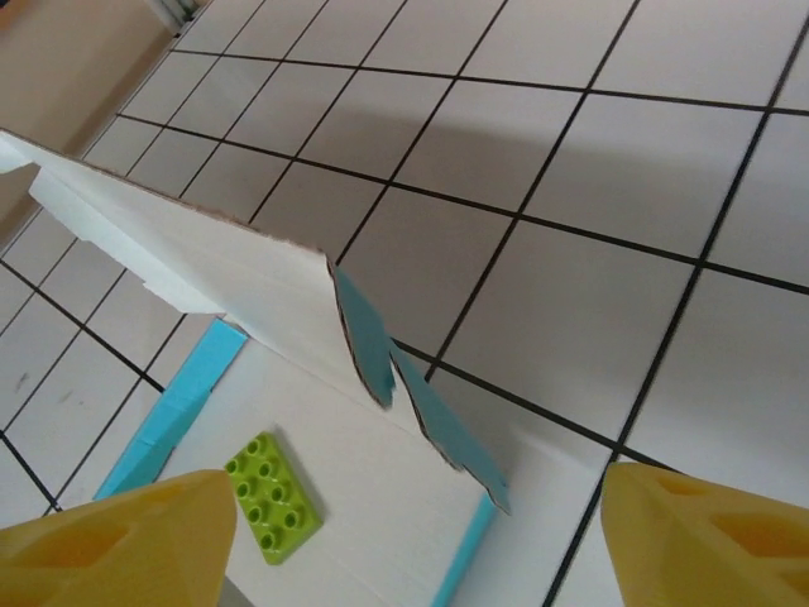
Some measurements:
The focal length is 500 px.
**If something struck the green brick at (279, 511) on its right as seen in the photo, would the green brick at (279, 511) move toward the middle or the edge of the frame?**
the edge

**If the robot shifts sideways to the camera's right, does it go away from or toward the green brick at (279, 511)?**
away from

